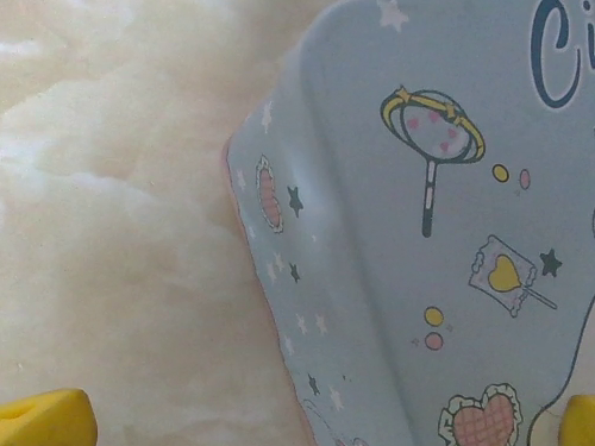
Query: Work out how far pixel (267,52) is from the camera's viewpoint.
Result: 0.154 meters from the camera.
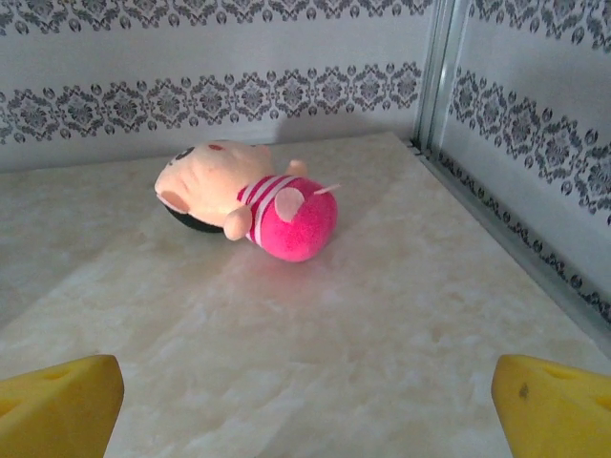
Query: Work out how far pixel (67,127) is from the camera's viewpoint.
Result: 0.524 meters from the camera.
